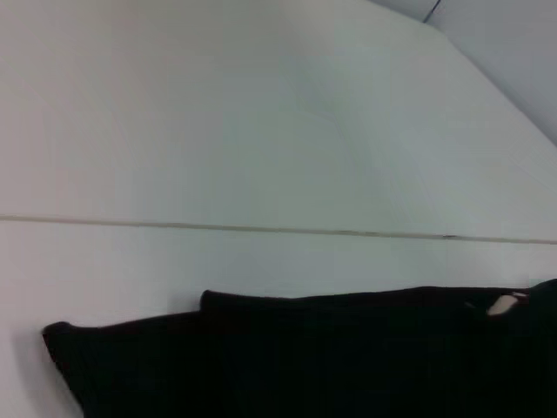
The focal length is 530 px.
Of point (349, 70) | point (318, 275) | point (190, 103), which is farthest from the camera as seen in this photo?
point (349, 70)

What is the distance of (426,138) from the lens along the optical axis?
65.2cm

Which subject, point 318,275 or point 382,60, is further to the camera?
point 382,60

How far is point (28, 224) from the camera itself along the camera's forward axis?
0.963 feet

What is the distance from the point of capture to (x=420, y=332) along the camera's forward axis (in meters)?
0.379

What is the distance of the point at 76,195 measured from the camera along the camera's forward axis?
1.063 ft

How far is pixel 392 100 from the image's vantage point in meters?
0.688

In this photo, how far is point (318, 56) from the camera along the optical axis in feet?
2.221

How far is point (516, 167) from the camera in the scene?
2.398 ft

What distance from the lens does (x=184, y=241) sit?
33.8 centimetres

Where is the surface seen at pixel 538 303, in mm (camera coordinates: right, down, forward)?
(234, 81, 473)

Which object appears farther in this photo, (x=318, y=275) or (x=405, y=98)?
(x=405, y=98)

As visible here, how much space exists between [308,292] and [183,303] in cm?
9.4

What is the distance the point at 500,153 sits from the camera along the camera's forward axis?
742 millimetres

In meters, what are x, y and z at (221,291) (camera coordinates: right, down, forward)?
(-0.031, 0.048, 0.323)

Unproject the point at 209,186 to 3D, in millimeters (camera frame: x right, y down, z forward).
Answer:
(-47, -19, 388)

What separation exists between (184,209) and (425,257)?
221 mm

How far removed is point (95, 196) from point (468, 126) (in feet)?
1.927

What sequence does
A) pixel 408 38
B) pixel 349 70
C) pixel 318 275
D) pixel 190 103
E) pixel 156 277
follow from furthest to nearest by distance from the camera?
pixel 408 38 → pixel 349 70 → pixel 190 103 → pixel 318 275 → pixel 156 277

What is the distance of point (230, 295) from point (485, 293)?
0.246 meters

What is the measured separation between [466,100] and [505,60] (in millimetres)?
220

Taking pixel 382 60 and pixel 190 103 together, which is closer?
pixel 190 103

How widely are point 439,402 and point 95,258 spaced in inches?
9.00
